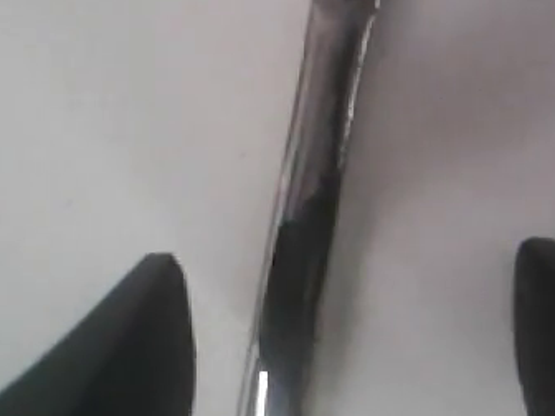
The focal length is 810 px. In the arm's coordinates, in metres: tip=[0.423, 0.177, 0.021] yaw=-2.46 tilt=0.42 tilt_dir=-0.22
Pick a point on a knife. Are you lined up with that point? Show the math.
Knife: pixel (327, 108)
Where the gripper would land: (368, 316)
Error right in the picture ≈ -0.008 m
Error up in the picture ≈ 0.036 m
Picture right, in the arm's axes = (cos(yaw), sin(yaw)) = (cos(-2.46), sin(-2.46)) = (-0.777, -0.630)
Picture up, in the arm's axes = (-sin(yaw), cos(yaw)) = (0.630, -0.777)
Move = error right · picture right + error up · picture up = -0.008 · (-0.777, -0.630) + 0.036 · (0.630, -0.777) = (0.029, -0.023) m
New position = tip + move = (0.423, 0.177) + (0.029, -0.023) = (0.452, 0.154) m
Length of the move = √(0.029² + (-0.023)²) = 0.037 m
Lined up (within 0.02 m)? 0.037 ≥ 0.02, so no
